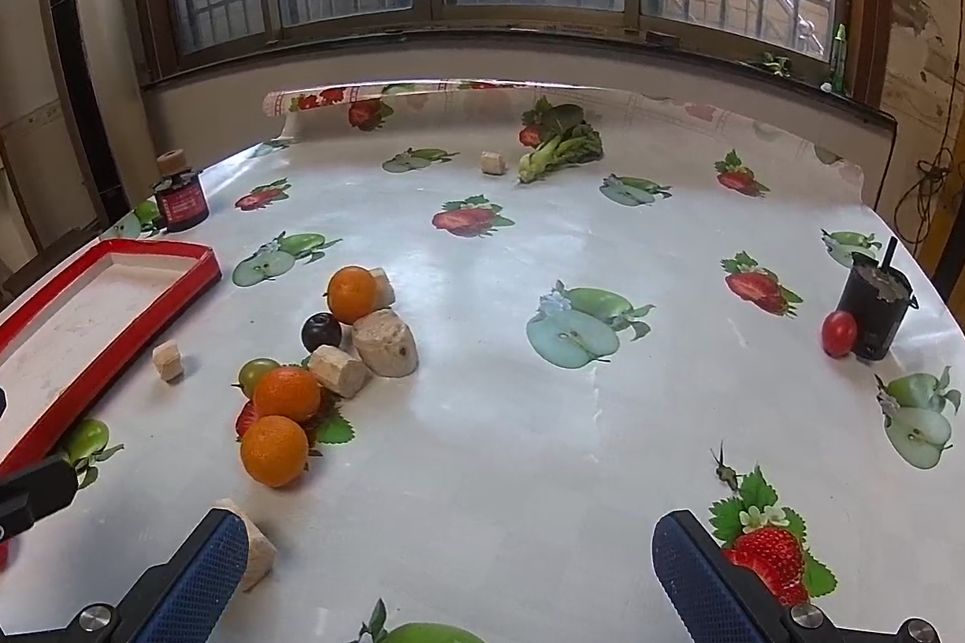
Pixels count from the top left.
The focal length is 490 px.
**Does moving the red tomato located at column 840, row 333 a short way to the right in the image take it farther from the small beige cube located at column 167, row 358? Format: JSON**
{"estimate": "yes"}

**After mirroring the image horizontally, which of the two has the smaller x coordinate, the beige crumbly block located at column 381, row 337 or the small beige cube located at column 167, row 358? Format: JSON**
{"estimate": "the beige crumbly block"}

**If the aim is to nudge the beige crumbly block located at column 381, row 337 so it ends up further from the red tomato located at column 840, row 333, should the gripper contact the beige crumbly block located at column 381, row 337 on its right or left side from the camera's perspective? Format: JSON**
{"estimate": "right"}

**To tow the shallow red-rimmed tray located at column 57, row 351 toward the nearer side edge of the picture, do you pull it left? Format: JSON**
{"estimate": "yes"}

